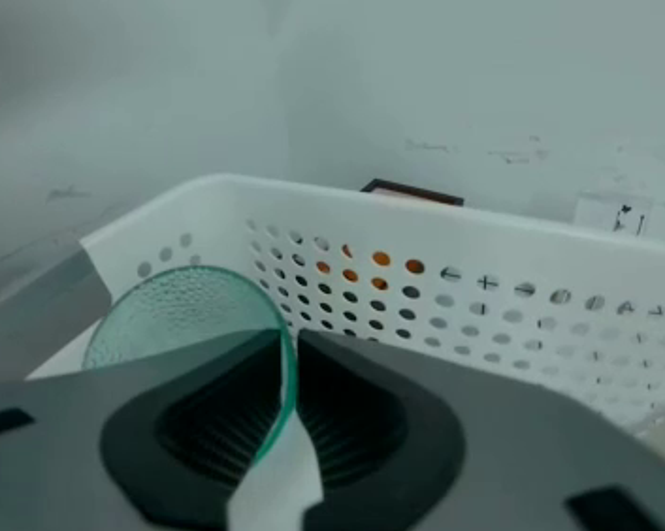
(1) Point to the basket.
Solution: (535, 262)
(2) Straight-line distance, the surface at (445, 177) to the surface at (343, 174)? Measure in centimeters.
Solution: 18.0
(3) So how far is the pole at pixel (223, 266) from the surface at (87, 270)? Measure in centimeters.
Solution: pole not found
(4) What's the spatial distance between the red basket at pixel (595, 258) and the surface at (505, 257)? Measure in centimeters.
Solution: not found
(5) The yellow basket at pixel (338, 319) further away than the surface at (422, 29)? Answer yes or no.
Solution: yellow basket not visible
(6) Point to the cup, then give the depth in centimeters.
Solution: (181, 319), 12.2 centimeters
